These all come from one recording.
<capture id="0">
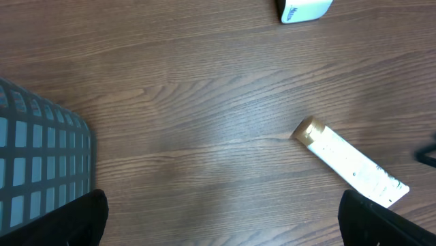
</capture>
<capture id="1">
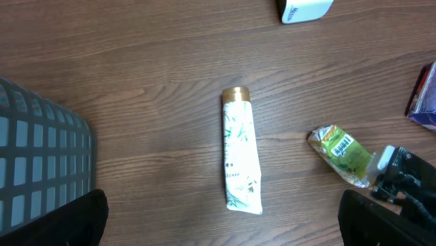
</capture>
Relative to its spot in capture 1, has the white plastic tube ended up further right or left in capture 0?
right
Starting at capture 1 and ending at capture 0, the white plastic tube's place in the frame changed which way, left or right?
right
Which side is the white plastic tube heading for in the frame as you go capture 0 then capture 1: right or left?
left
